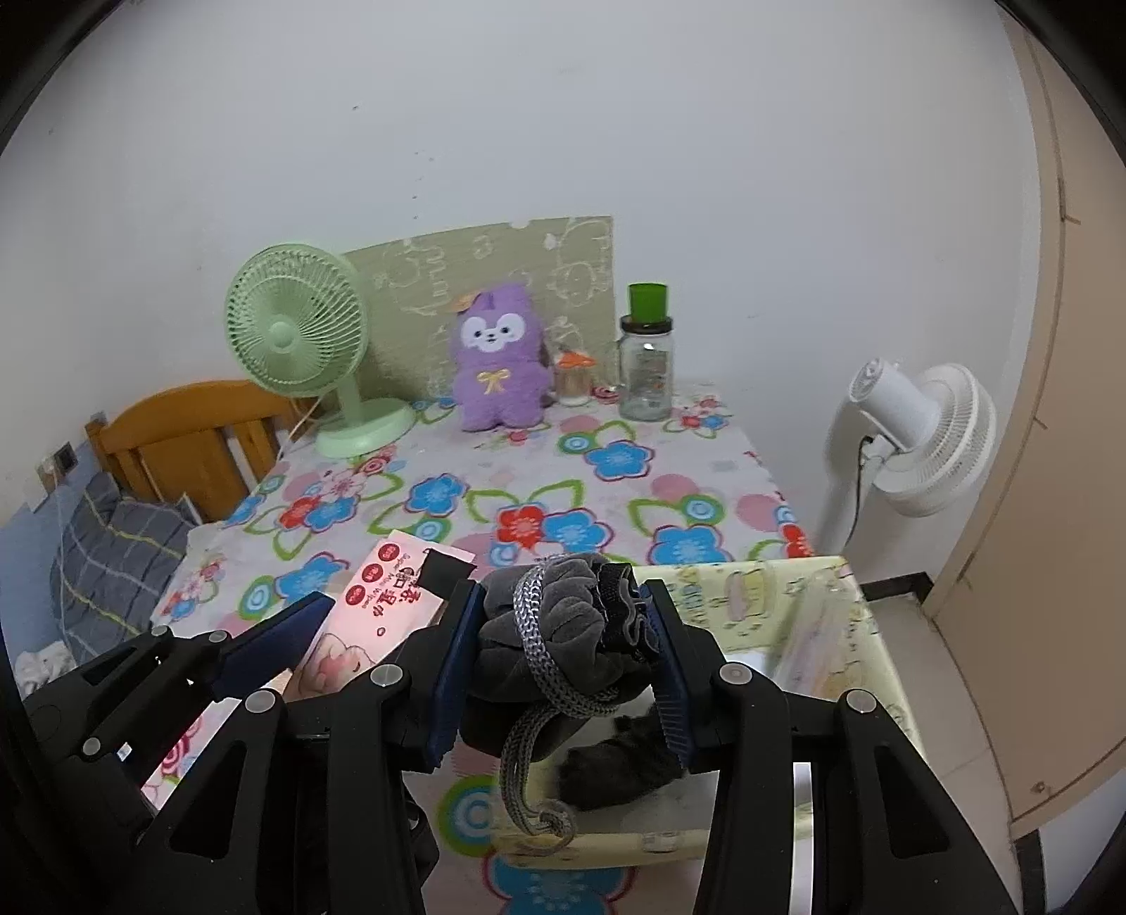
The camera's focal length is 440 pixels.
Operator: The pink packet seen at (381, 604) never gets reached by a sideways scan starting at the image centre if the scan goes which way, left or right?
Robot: Right.
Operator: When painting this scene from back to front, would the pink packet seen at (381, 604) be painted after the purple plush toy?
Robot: Yes.
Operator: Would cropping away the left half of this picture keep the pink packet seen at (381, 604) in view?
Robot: No.
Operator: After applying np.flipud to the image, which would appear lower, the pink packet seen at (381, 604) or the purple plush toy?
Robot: The purple plush toy.
